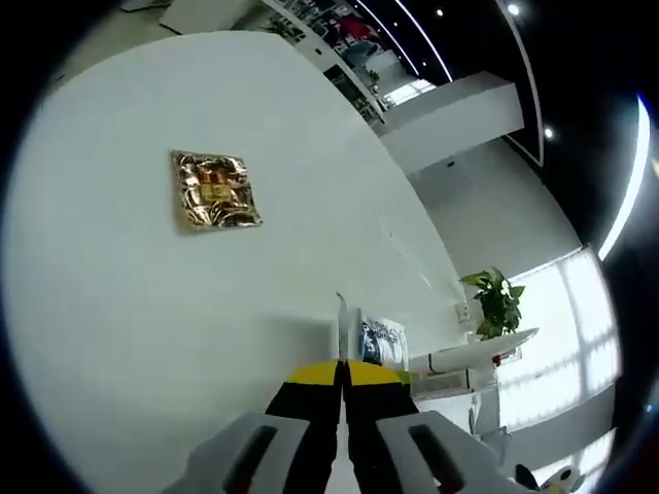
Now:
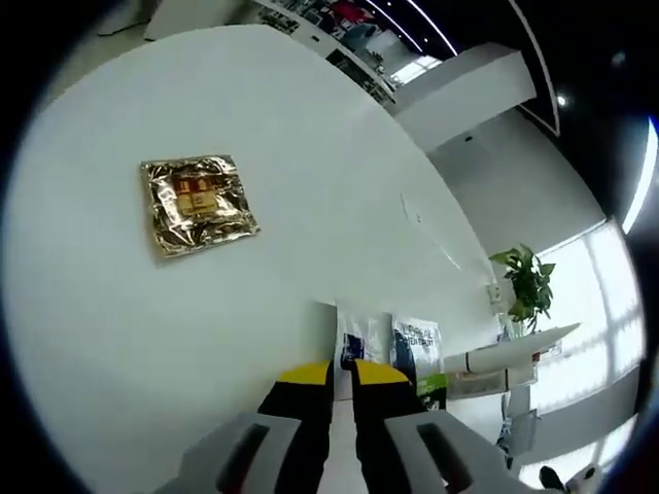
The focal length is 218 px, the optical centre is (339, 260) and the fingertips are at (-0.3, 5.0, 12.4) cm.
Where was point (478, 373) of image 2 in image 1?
[440, 372]
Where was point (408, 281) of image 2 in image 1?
[378, 286]
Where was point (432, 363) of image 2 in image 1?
[397, 361]
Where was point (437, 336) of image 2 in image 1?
[402, 336]
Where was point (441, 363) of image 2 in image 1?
[405, 362]
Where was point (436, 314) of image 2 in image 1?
[405, 320]
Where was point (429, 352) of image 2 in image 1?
[394, 350]
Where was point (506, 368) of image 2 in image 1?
[466, 369]
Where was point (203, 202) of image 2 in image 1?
[221, 192]
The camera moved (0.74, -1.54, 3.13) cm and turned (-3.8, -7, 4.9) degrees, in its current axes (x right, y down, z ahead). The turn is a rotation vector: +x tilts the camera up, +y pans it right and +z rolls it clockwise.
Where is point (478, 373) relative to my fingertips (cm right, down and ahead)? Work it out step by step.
In image 1: (440, 372)
Lens distortion: too large to triangulate
Estimated depth ≈ 18.4 cm
Right of the camera ≈ 15.7 cm
Down from the camera ≈ 12.7 cm
Offset = (right, down, depth) − fingertips = (15.7, 12.7, 18.4) − (-0.3, 5.0, 12.4) = (16.0, 7.7, 6.0) cm
Between the fingers? no
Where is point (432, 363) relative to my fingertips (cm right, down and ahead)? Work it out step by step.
In image 1: (397, 361)
Lens distortion: too large to triangulate
Estimated depth ≈ 20.3 cm
Right of the camera ≈ 10.2 cm
Down from the camera ≈ 11.3 cm
Offset = (right, down, depth) − fingertips = (10.2, 11.3, 20.3) − (-0.3, 5.0, 12.4) = (10.5, 6.3, 7.9) cm
Between the fingers? no
